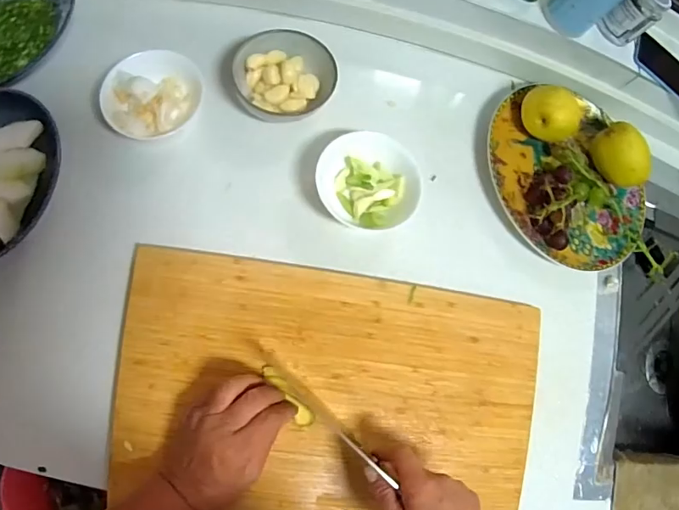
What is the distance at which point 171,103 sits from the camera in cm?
54.7

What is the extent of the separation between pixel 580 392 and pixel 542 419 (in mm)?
71

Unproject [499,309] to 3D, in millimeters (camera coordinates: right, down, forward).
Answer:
(183, 58, 575)

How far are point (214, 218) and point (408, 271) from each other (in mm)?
215

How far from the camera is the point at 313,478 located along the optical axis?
48.4 centimetres

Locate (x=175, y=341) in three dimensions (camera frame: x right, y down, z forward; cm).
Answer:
(-16.0, 8.3, 48.7)

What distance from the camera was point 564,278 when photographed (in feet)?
2.007

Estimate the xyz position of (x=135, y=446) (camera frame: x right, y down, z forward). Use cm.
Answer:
(-20.0, 18.3, 45.6)

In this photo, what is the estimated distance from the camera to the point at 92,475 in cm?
45.7

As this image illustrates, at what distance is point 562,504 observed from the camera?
567 mm

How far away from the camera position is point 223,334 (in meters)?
0.498

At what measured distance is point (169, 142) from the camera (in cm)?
56.7

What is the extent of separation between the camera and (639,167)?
594 mm

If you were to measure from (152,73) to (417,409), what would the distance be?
1.563 feet

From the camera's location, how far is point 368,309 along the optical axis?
53.5 cm

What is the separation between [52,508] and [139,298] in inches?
38.65
